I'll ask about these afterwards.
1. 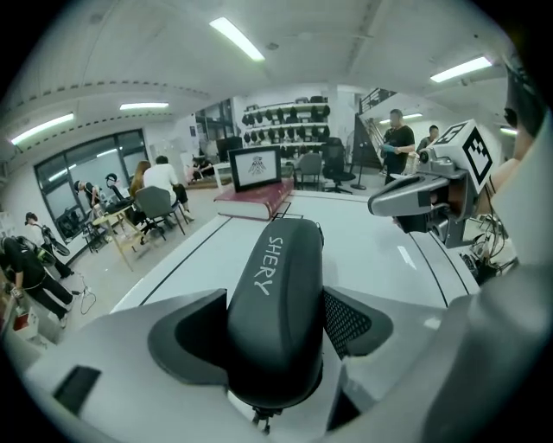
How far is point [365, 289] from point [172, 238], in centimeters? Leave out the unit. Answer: 221.7
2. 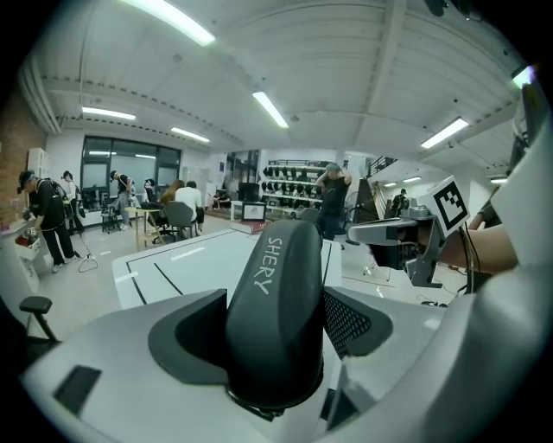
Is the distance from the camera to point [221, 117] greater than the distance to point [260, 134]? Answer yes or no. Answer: No.
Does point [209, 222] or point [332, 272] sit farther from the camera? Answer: point [209, 222]
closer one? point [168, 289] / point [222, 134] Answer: point [168, 289]
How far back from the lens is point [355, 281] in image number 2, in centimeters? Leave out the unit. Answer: 164.4
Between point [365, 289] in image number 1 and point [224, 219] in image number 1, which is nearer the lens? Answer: point [365, 289] in image number 1
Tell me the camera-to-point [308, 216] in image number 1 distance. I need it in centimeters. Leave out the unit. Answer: 30.8
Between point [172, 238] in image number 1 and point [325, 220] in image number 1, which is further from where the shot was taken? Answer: point [172, 238] in image number 1
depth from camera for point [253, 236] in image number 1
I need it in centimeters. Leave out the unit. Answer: 25.3
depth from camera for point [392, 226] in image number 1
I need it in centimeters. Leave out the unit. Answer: 24.4
